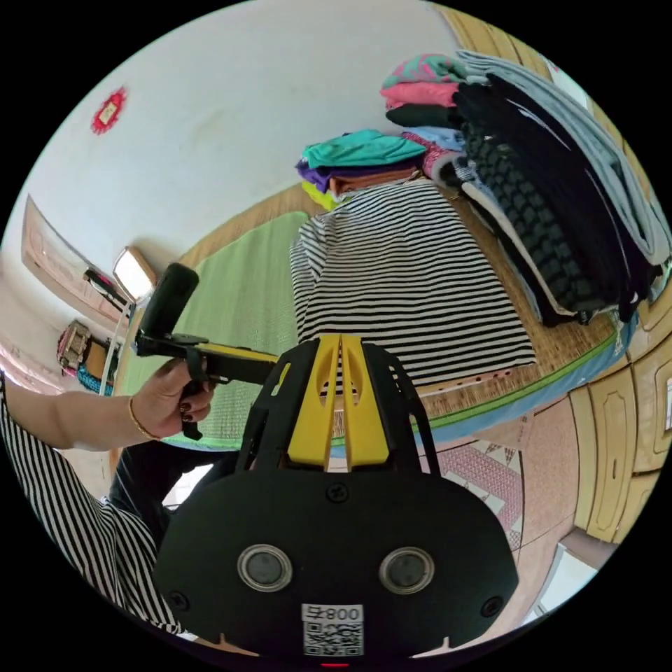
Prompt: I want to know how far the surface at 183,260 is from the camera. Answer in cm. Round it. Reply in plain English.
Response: The z-distance from the camera to the surface at 183,260 is 106 cm.

